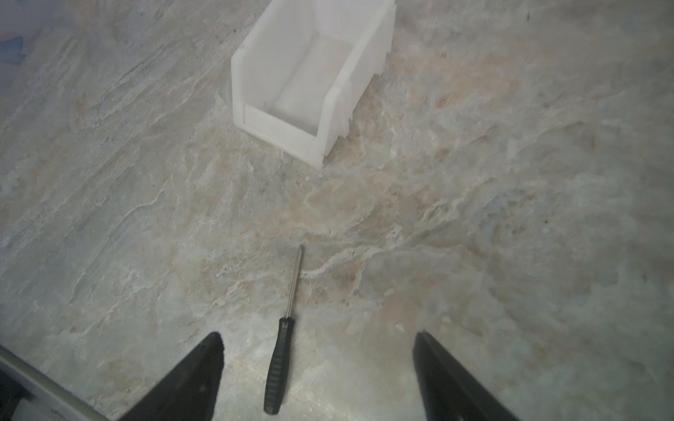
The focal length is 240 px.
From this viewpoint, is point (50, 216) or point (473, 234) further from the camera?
point (50, 216)

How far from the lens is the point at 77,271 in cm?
29.5

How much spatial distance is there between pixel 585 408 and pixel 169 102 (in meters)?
0.544

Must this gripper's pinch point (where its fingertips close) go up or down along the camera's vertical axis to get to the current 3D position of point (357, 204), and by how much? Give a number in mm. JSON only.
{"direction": "up", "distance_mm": 56}

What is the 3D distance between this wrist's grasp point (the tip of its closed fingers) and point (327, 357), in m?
0.149

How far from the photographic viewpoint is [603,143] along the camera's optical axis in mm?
228

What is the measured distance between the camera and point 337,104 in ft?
0.719

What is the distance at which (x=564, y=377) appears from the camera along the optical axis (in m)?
0.186

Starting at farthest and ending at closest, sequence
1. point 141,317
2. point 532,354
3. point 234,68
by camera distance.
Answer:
point 141,317 > point 234,68 > point 532,354

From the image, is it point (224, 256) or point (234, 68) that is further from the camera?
point (224, 256)

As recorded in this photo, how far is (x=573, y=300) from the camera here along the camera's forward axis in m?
0.200

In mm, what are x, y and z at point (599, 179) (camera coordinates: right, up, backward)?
(253, 27, -220)

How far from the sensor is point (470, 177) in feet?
0.795

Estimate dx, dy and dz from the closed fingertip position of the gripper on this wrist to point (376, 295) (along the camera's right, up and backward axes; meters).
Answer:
(0.045, -0.026, -0.132)

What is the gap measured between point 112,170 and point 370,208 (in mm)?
356

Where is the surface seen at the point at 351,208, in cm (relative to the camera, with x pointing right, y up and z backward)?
(2.4, 0.1, -25.7)

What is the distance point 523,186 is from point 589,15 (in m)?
0.215

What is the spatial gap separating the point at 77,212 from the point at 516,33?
598 millimetres

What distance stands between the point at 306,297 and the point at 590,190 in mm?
284

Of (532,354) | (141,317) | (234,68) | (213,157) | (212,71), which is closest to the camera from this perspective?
(532,354)

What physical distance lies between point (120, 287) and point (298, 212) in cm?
22.9

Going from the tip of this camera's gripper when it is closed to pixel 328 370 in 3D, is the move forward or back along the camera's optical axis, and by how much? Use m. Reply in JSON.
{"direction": "forward", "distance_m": 0.124}

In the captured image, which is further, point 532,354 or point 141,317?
point 141,317

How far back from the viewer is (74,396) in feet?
0.821

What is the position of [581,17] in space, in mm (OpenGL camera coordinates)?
(288, 204, -268)

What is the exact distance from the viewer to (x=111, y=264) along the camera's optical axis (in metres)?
0.292

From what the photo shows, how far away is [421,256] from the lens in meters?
0.227
